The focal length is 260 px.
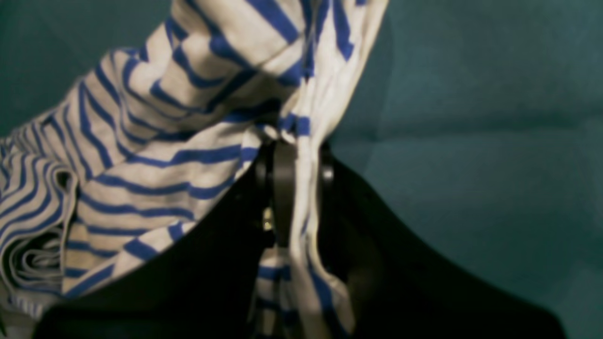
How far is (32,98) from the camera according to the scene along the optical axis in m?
0.220

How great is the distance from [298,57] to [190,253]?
7.3cm

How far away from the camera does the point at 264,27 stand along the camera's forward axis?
0.092m

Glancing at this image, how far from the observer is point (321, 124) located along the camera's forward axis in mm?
92

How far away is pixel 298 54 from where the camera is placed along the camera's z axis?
93mm

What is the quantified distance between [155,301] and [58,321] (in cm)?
1.4

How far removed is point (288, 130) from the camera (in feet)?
0.309

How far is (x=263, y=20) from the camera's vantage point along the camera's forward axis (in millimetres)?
91

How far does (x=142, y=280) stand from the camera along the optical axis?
51 millimetres

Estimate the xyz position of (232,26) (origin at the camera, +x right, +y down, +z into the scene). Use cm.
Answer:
(-2.5, -5.2, 9.2)

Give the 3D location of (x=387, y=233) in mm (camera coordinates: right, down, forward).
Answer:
(22, 16, 65)

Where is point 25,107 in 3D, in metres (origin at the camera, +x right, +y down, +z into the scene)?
(-0.247, -0.056, 0.226)

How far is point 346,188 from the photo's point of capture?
0.270ft

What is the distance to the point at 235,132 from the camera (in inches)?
4.70
